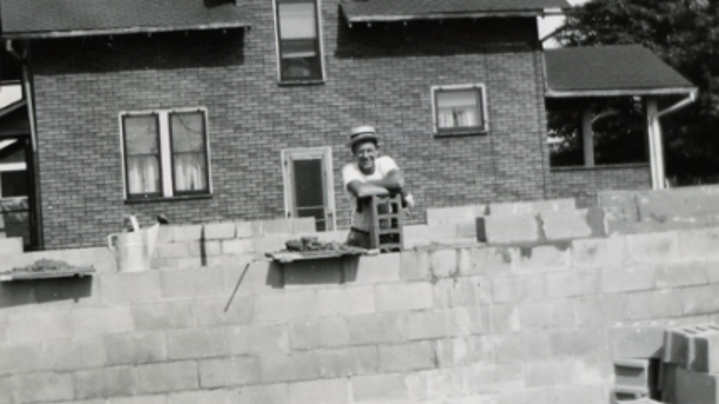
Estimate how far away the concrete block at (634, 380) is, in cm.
943.8
